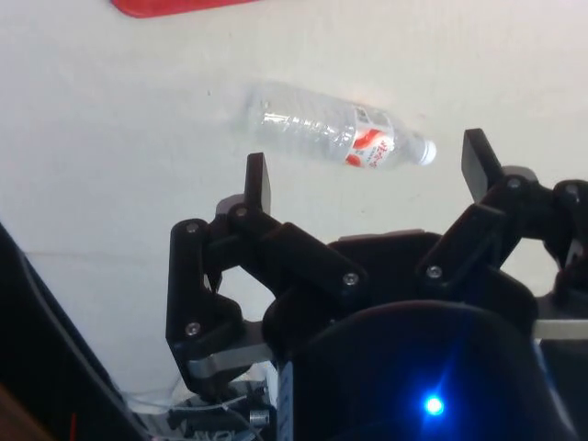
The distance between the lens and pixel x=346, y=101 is 64.3cm.
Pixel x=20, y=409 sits 109.5cm from the camera.
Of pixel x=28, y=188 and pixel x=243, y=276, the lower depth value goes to pixel x=28, y=188.
